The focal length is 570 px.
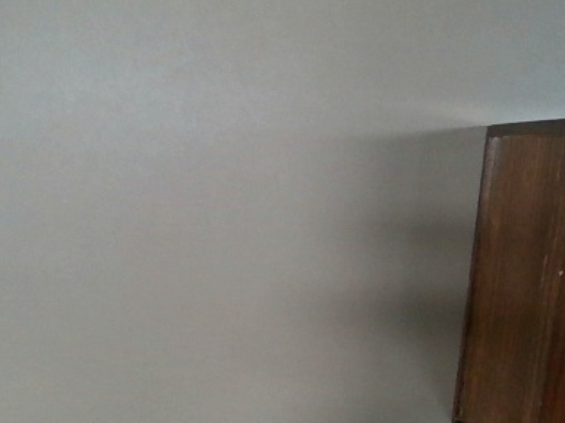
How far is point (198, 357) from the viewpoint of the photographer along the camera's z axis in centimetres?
67.1

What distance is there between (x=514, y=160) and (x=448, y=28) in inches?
6.67

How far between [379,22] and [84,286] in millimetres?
449

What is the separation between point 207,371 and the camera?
672 millimetres

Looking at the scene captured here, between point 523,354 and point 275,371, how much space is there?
29.0cm

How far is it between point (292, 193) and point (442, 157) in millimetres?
169

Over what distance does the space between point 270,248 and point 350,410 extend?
8.65 inches

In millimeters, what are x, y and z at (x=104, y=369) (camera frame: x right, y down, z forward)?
(-218, 194, 676)

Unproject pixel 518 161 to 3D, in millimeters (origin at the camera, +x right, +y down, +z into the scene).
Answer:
(216, -45, 533)

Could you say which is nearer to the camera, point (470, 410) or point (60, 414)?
point (470, 410)

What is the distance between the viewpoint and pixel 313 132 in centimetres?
63.5

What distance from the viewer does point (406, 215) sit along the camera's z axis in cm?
64.3

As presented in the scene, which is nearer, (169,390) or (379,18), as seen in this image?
(379,18)

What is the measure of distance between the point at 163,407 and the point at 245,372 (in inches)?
4.46

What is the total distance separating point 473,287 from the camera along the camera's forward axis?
0.633 m

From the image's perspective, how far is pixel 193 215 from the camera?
0.650 meters

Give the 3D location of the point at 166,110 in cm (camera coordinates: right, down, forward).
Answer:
(-13.1, -11.3, 63.7)

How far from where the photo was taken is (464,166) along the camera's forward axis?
0.634 metres

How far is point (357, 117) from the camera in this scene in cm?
63.2

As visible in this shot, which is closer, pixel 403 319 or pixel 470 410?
pixel 470 410

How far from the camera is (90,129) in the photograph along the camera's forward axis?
2.106ft
